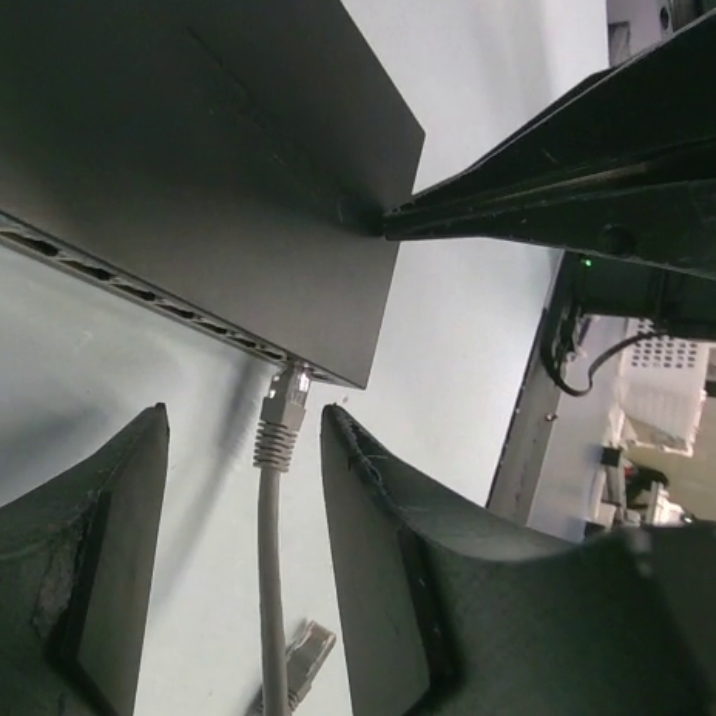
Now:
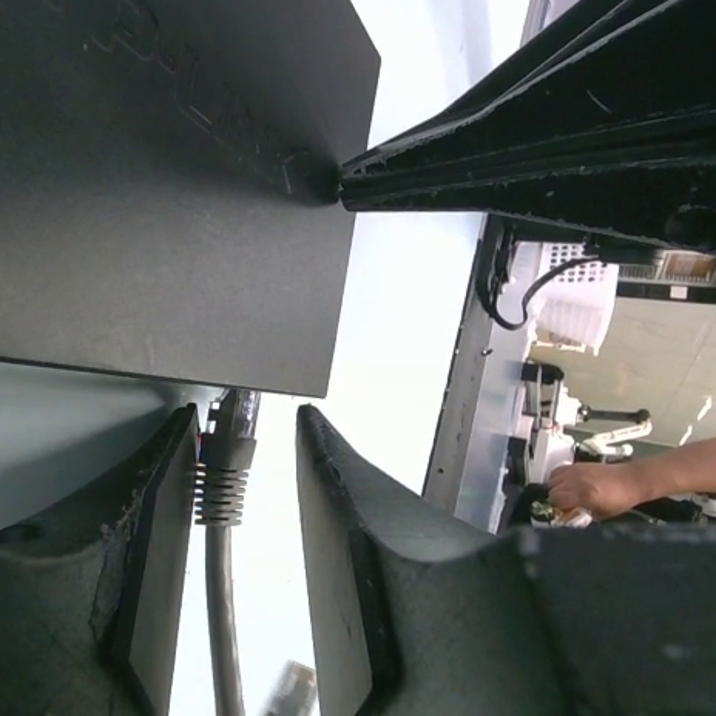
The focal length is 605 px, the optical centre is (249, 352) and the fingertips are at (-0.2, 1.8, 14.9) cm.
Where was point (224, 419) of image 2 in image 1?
[281, 387]
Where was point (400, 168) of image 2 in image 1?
[424, 207]
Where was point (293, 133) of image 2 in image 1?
[347, 180]
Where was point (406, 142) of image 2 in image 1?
[429, 189]
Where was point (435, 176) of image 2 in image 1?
[448, 211]
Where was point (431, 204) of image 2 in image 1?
[446, 232]
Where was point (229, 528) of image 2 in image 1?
[278, 472]
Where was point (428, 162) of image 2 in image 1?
[443, 202]
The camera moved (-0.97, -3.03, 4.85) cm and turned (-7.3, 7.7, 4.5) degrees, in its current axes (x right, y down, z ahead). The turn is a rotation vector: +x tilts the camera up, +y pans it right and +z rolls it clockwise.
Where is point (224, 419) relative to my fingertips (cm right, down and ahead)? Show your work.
In image 1: (281, 387)
Lens distortion: small
Corrected for the turn = (281, 387) rotated by (7.3, -7.7, -4.5) degrees = (199, 310)
Shift in y = 310 - 419 = -109 px
Pixels from centre = 310 - 352 = -42 px
Depth = (focal length * move down - pixels from centre * move ahead) / shift = (605 * (-3.03) - (-42) * 4.85) / (-109) = (-1833.15 - (-203.7)) / (-109) = -1629.45 / (-109) = 14.9 cm
Right of the camera = (x - centre x) * depth / focal length = (224 - 249) * 14.9 / 605 = -0.6 cm
Down from the camera = (y - centre y) * depth / focal length = (419 - 352) * 14.9 / 605 = 1.7 cm
From the fingertips = (right, down, depth) - fingertips = (-0.6, 1.7, 14.9) - (-0.2, 1.8, 14.9) = (-0.4, -0.1, 0.0) cm
Between the fingers? yes
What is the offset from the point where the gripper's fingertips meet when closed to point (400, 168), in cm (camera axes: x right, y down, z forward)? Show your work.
In image 1: (424, 207)
Lens distortion: small
Corrected for the turn = (424, 207) rotated by (7.3, -7.7, -4.5) degrees = (329, 117)
Shift in x = 329 - 400 = -71 px
Pixels from centre = 329 - 249 = 80 px
Depth = (focal length * move right - pixels from centre * move ahead) / shift = (605 * (-0.97) - 80 * 4.85) / (-71) = (-586.85 - 388) / (-71) = -974.85 / (-71) = 13.7 cm
Right of the camera = (x - centre x) * depth / focal length = (400 - 249) * 13.7 / 605 = 3.4 cm
Down from the camera = (y - centre y) * depth / focal length = (168 - 352) * 13.7 / 605 = -4.2 cm
From the fingertips = (right, down, depth) - fingertips = (3.4, -4.2, 13.7) - (-0.2, 1.8, 14.9) = (3.6, -6.0, -1.2) cm
Between the fingers? no
